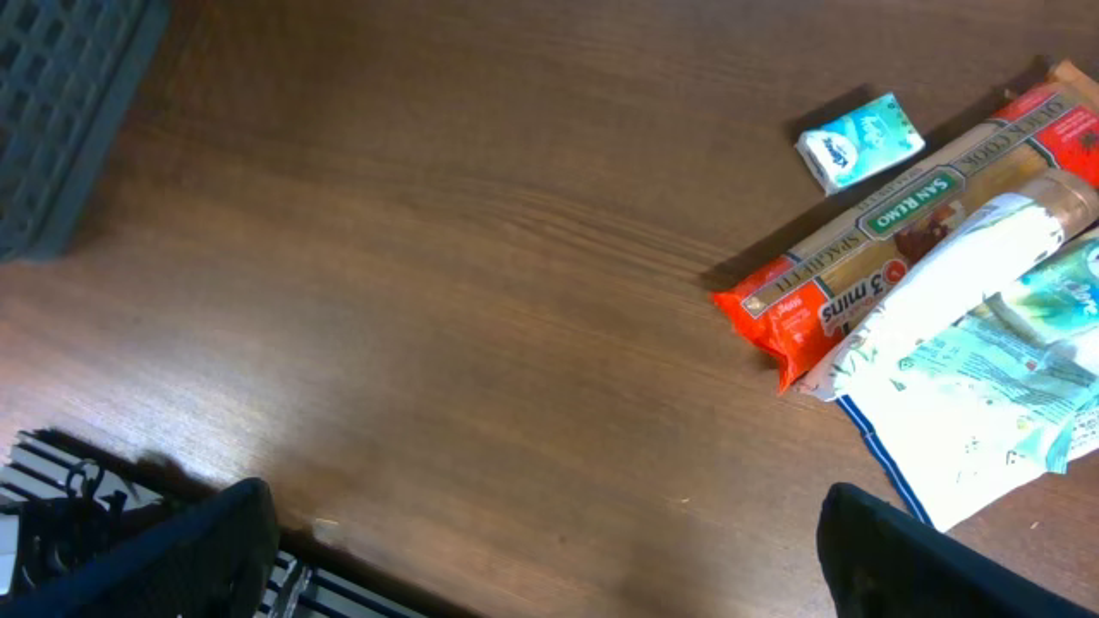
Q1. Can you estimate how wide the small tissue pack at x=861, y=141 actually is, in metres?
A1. Roughly 0.053 metres

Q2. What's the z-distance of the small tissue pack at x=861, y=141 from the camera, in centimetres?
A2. Roughly 42.6 centimetres

